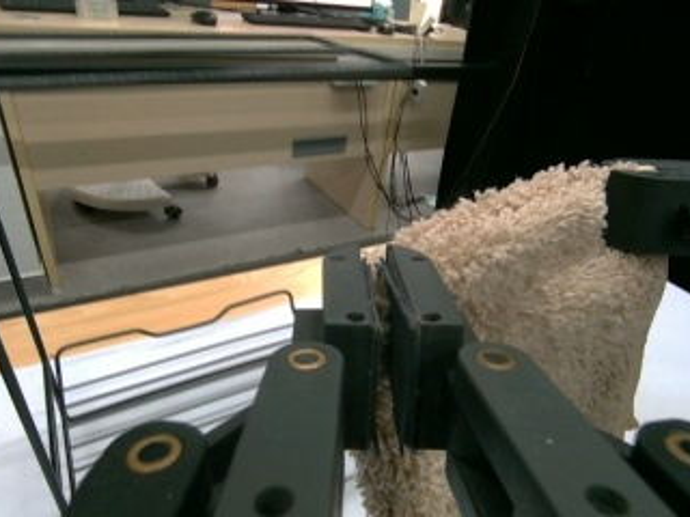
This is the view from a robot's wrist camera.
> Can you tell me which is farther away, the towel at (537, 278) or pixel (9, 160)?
pixel (9, 160)
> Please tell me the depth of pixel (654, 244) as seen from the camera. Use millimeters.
141 mm
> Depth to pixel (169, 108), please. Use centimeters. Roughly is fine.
132 cm
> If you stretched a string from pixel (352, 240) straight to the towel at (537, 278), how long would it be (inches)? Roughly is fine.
67 in
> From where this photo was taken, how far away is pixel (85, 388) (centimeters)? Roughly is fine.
37 cm
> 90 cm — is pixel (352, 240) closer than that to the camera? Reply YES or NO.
NO
